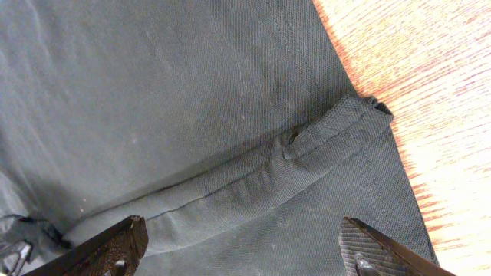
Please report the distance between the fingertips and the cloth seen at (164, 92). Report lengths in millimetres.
~120 mm
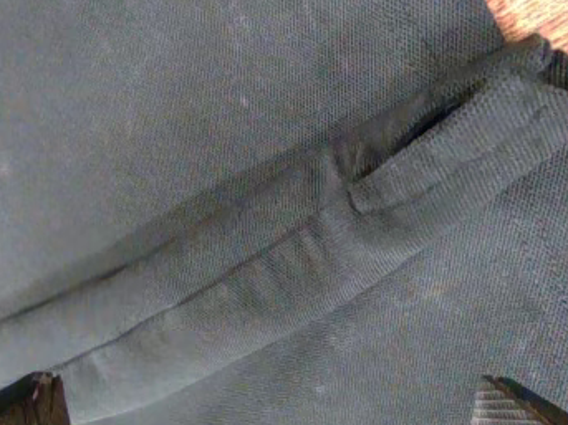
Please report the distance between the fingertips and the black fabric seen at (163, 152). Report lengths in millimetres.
~92 mm
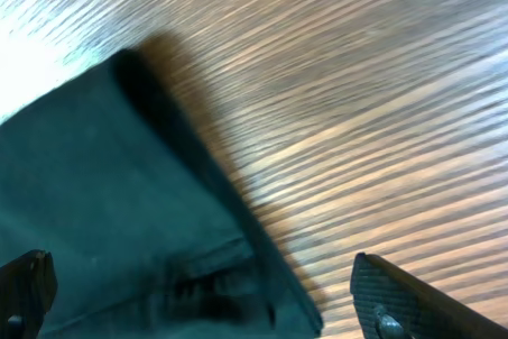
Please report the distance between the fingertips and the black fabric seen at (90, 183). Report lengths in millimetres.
~97 mm
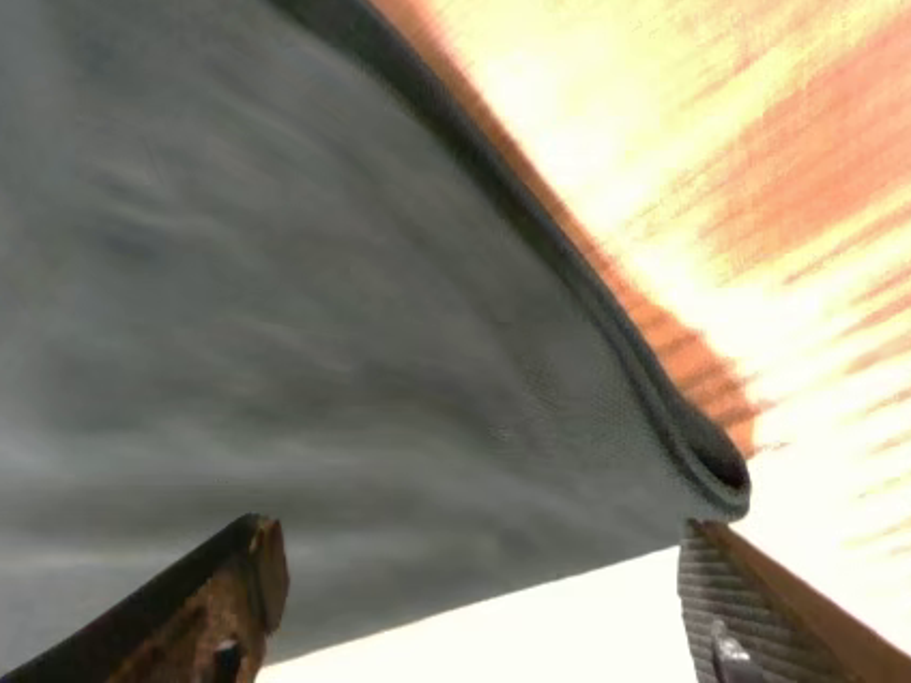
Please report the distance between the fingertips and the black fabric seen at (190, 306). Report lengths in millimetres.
~98 mm
